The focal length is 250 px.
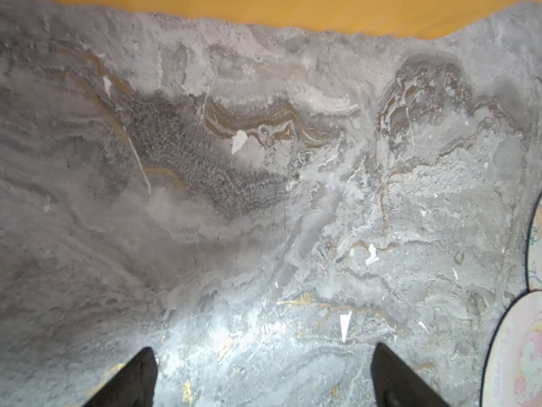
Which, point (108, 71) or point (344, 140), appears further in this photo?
point (344, 140)

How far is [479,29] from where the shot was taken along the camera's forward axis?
21.7cm

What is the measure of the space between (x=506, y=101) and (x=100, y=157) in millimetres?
328

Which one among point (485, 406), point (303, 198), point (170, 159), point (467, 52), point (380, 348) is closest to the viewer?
point (380, 348)

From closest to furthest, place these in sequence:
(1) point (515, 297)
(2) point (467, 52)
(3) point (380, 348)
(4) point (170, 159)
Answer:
(3) point (380, 348) → (4) point (170, 159) → (2) point (467, 52) → (1) point (515, 297)

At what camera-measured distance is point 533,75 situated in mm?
258

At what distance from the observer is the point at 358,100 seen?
0.540 ft

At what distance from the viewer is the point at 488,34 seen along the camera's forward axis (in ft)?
0.731

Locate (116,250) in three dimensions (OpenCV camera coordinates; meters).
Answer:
(-0.069, 0.020, 0.109)

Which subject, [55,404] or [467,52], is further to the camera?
[467,52]

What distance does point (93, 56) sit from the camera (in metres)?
0.104

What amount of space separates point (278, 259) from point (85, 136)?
10.7cm

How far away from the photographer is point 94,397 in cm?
6.7

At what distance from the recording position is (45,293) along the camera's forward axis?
9.8 cm

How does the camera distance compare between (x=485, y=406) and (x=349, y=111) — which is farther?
(x=485, y=406)

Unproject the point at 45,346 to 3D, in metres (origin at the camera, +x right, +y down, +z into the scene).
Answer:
(-0.093, 0.055, 0.098)

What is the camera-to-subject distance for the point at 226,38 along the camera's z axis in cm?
12.7

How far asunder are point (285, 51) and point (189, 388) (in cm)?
17.5

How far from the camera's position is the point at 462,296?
0.221 meters

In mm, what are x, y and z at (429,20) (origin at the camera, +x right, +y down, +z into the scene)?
(91, -99, 149)

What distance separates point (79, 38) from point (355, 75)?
0.146 m

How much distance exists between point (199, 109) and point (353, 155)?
3.88 inches

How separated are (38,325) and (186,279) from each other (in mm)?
59
